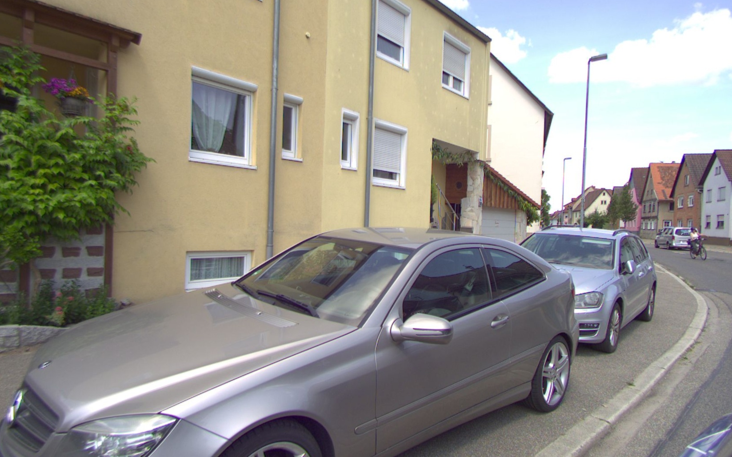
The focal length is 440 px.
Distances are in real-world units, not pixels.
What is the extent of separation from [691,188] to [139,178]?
2578 inches

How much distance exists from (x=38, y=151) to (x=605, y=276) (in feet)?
22.2

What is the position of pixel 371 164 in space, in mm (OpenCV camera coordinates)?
(109, -1316, 9482)

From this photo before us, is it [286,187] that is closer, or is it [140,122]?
[140,122]

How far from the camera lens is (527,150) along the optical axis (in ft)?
74.9

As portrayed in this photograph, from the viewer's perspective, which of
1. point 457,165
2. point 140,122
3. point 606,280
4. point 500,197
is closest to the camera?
point 606,280

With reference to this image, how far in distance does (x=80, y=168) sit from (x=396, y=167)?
272 inches

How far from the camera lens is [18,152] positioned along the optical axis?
4552mm

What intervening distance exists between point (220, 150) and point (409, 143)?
4440mm

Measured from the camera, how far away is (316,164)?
27.5 ft

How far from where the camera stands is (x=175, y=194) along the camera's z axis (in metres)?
6.32

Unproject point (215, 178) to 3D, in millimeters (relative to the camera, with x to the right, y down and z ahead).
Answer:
(-2357, -754, 6793)

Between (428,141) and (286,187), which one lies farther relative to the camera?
(428,141)

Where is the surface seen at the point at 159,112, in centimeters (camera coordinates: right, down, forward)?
(-290, -157, 607)

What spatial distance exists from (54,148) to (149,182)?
1.43 m

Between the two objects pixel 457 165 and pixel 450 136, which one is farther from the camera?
pixel 457 165

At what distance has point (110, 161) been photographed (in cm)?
517

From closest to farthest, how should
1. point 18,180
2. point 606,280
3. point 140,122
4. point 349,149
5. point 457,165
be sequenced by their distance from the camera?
1. point 18,180
2. point 606,280
3. point 140,122
4. point 349,149
5. point 457,165

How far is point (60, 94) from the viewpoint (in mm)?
4996

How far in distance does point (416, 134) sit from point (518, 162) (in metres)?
13.8

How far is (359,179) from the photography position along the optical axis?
934 centimetres

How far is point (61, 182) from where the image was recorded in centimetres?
490

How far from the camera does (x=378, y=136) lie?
32.5 feet
